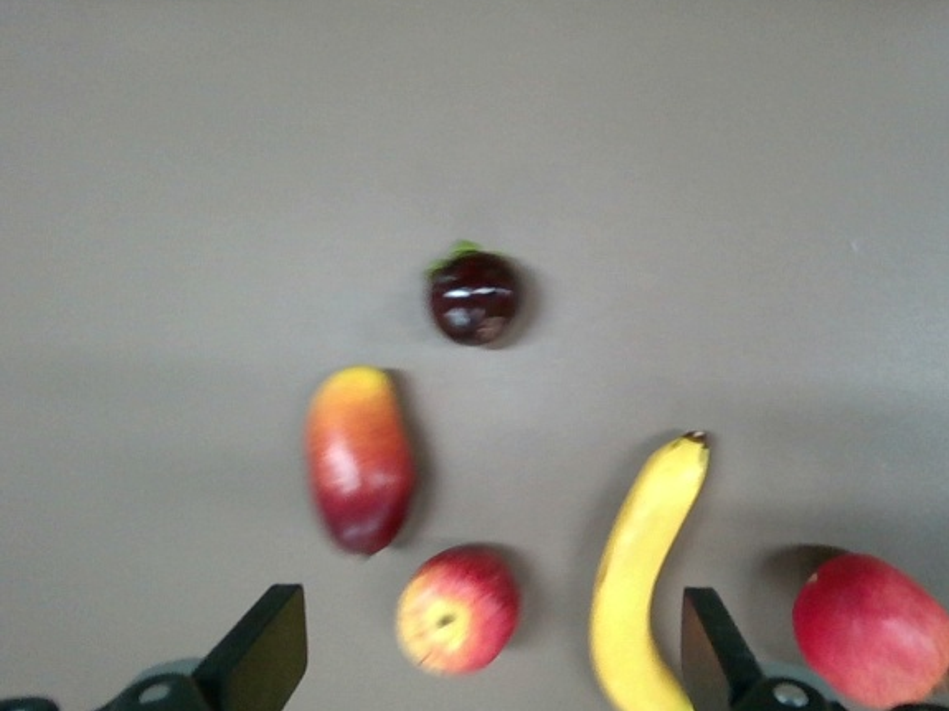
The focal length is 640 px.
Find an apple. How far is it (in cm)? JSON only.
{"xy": [457, 607], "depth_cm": 37.2}
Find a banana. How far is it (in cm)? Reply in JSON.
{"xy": [649, 586], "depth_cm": 37.9}
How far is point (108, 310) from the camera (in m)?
0.48
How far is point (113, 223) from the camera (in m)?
0.48
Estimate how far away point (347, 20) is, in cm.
44.3
